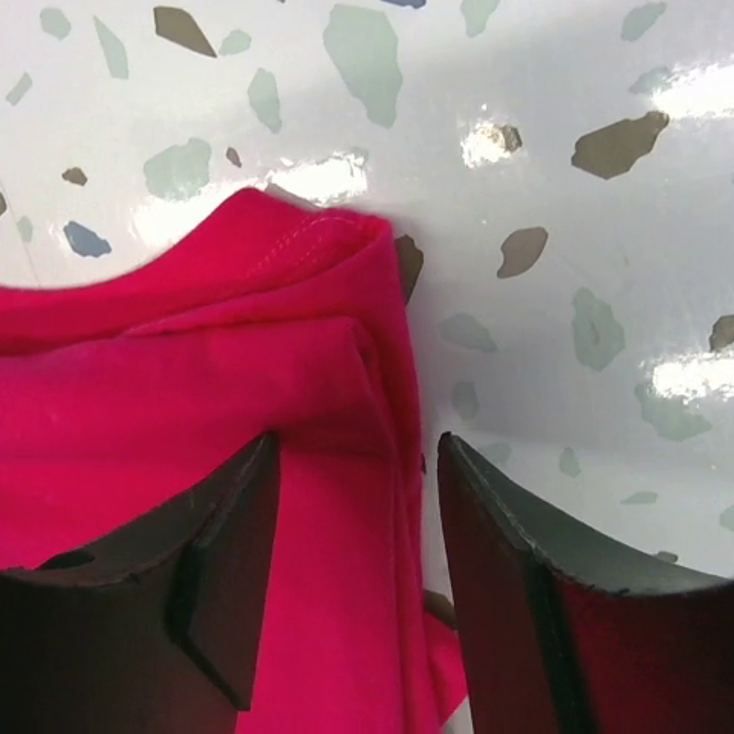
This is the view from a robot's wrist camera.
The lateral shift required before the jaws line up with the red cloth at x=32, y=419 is 9 centimetres to the left.
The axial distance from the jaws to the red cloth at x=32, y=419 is 1 centimetre.
